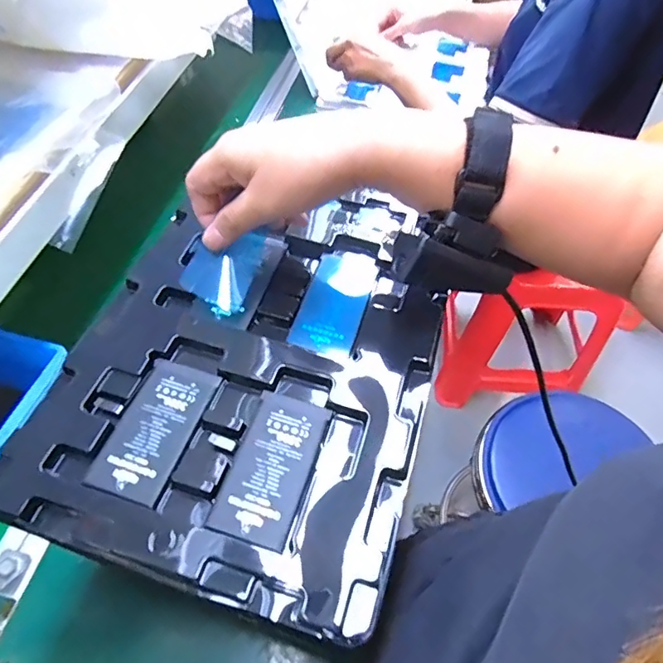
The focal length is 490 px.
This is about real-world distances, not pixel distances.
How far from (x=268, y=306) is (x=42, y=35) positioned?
0.369m

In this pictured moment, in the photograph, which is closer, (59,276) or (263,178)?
(263,178)

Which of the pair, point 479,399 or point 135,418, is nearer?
point 135,418

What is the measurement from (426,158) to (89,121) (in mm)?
321

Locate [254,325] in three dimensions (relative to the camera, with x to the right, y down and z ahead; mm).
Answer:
(-52, -4, 337)

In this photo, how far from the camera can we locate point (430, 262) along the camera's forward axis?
0.940 ft

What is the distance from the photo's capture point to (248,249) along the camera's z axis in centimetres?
37.6

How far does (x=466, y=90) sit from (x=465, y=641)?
0.916 meters

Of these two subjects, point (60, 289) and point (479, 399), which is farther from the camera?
point (479, 399)

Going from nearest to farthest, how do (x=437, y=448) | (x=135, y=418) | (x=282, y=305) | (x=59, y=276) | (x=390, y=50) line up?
(x=135, y=418) → (x=282, y=305) → (x=390, y=50) → (x=59, y=276) → (x=437, y=448)

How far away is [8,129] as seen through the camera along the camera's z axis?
0.394 metres

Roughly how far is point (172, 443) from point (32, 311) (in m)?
0.827

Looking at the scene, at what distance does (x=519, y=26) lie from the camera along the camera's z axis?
71.6 cm

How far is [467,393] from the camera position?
136.6 cm

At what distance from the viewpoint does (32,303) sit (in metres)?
0.952

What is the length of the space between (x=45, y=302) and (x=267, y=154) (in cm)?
86.5

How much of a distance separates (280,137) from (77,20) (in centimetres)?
31.5

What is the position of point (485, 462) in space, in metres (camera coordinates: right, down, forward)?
(0.265, 0.227, 0.854)

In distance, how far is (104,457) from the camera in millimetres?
282

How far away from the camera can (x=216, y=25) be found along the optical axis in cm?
59.2

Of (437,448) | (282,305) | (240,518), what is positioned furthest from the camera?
(437,448)

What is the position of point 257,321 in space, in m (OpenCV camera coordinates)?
(-0.051, -0.007, 0.341)

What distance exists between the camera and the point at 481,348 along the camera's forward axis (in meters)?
1.301
